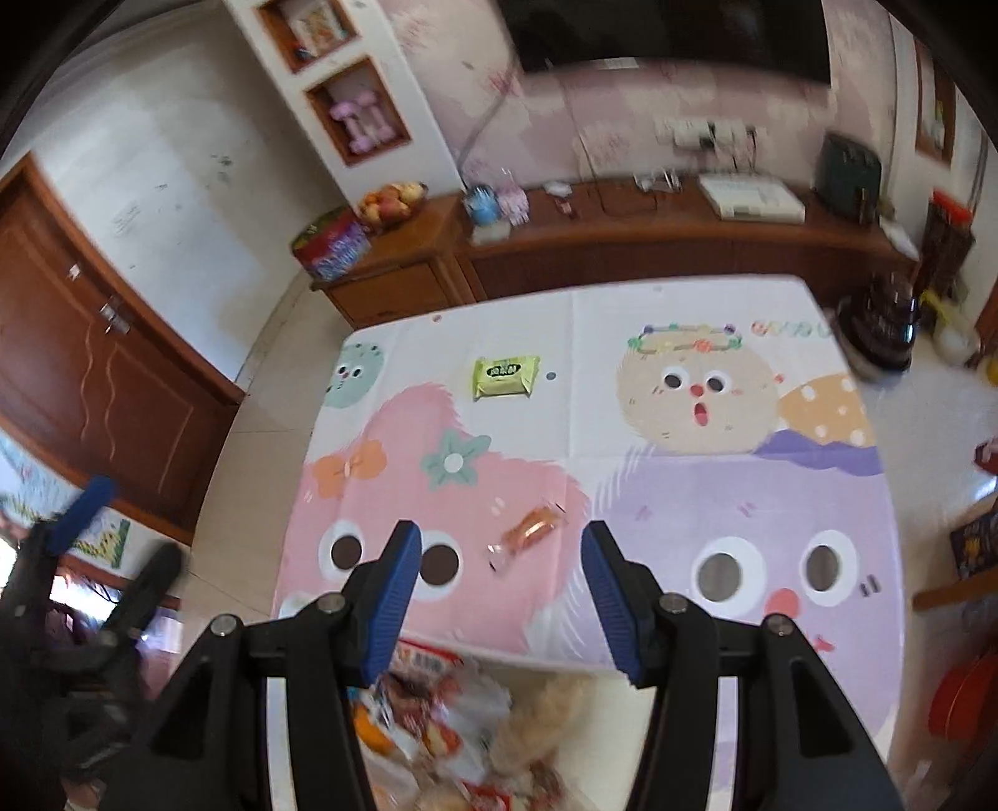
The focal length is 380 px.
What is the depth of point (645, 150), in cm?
102.1
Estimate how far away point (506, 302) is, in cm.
47.9
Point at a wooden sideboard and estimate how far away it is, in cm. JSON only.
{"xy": [625, 234], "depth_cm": 97.5}
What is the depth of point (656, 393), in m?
0.350
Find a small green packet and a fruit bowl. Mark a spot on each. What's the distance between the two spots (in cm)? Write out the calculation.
Small green packet: pixel (507, 375), depth ≈ 39.6 cm
Fruit bowl: pixel (382, 209), depth ≈ 106.2 cm
Offset in the image plane ≈ 77.3 cm
Depth offset = 106.2 − 39.6 = 66.6 cm
Straight-line distance = √(offset in the image plane² + depth offset²) = √(77.3² + 66.6²) = 102.0 cm
